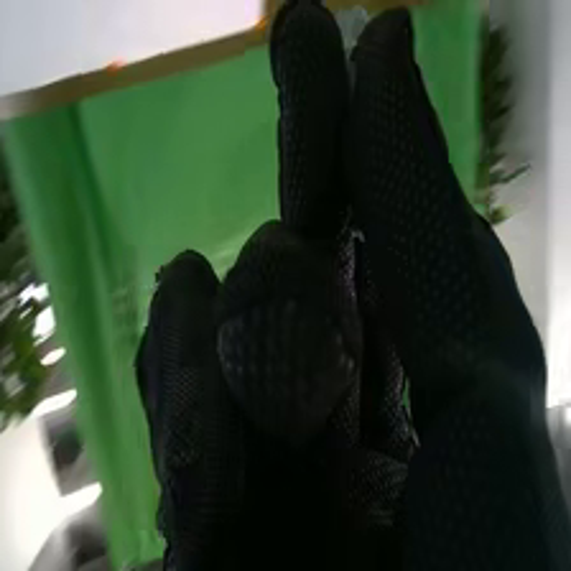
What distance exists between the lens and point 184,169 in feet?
3.953

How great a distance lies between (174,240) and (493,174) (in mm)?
2819

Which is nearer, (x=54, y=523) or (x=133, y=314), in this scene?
(x=133, y=314)

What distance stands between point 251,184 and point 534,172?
2508 mm

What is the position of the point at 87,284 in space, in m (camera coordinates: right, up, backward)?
(-0.857, -0.002, -1.222)

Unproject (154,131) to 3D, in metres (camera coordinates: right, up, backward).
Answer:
(-0.549, 0.351, -1.175)

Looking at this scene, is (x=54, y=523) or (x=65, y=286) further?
(x=54, y=523)

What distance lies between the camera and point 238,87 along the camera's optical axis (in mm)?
1167

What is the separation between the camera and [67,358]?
119.1cm

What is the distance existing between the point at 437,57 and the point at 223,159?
3.232 ft

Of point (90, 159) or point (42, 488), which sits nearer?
point (90, 159)

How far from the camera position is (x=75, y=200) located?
47.23 inches

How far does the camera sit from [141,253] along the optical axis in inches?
48.78

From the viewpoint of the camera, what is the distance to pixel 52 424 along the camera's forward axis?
2.796m

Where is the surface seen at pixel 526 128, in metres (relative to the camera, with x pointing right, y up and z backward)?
(2.028, 0.742, -2.429)

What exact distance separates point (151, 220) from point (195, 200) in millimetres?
192

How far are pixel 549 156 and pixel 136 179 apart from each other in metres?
2.954

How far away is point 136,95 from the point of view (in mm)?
1150

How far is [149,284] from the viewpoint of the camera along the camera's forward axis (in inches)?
49.41

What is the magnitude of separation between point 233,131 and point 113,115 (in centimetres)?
48.4

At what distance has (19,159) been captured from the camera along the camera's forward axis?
110.6cm
